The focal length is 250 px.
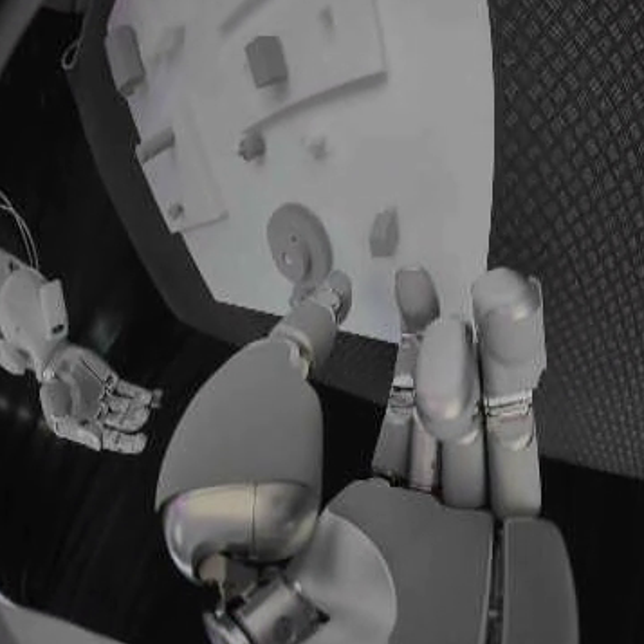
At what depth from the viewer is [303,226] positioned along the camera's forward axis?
170mm

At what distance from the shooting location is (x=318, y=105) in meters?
0.126

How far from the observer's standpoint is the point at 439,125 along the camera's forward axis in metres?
0.097

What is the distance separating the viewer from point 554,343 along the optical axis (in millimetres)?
115

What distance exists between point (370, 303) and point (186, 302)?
1.498 ft

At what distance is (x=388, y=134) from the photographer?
115 millimetres

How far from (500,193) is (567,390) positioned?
0.144 m

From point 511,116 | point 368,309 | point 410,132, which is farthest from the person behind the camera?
point 368,309

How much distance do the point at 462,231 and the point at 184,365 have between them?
148.0 centimetres

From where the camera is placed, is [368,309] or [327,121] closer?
[327,121]

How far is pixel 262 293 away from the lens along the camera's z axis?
11.22 inches

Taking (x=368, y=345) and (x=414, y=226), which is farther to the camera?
(x=368, y=345)

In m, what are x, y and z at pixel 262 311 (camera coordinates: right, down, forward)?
(-0.079, -0.012, 0.318)

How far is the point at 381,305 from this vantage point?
0.622ft

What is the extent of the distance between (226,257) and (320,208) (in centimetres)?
16.2

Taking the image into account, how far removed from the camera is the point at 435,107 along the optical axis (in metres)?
0.093

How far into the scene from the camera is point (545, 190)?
0.268 ft

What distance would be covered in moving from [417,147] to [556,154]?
7.3 cm

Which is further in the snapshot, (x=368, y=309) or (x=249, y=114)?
(x=368, y=309)

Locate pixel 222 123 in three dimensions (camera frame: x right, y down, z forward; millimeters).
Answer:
(-84, -127, 165)

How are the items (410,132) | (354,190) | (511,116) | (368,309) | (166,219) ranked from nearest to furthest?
(511,116) → (410,132) → (354,190) → (368,309) → (166,219)

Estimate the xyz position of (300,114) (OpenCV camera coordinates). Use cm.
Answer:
(-1.7, -10.6, 13.5)

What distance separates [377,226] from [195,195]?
0.659 feet
